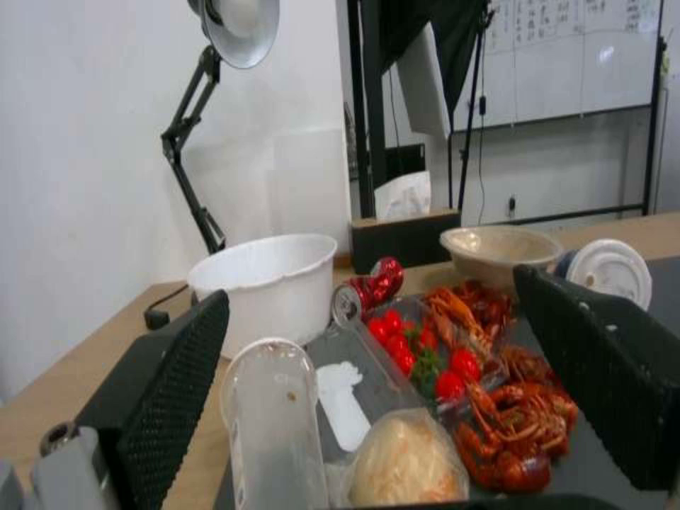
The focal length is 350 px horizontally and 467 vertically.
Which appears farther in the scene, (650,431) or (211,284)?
(211,284)

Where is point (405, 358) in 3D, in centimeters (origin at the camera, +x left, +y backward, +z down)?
(-7.0, -38.5, 8.0)

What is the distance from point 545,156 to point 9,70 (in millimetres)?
3268

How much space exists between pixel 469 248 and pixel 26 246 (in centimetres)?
99.0

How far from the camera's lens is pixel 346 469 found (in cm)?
24.4

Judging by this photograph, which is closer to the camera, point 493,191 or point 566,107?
point 566,107

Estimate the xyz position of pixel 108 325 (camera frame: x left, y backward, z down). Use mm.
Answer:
(446, -649, 90)

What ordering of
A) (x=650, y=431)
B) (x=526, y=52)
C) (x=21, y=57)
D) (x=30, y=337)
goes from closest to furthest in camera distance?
(x=650, y=431)
(x=21, y=57)
(x=30, y=337)
(x=526, y=52)

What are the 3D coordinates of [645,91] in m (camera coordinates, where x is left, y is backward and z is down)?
(-2.176, -2.471, -0.930)

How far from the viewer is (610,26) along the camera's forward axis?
236.8 cm

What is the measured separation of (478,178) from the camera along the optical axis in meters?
2.919

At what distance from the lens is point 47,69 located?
726mm

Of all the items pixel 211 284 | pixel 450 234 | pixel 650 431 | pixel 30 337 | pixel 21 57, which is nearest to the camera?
pixel 650 431

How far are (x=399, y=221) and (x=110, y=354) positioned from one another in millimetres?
535

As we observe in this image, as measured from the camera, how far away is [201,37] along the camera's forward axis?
723 mm

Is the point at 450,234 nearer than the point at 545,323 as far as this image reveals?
No

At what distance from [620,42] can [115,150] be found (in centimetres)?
309.1

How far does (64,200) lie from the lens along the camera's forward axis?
783 millimetres

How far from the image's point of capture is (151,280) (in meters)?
0.827

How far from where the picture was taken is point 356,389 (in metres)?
0.378

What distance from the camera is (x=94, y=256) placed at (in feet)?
2.662

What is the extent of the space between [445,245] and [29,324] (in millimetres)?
992

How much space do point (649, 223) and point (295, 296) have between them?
807mm
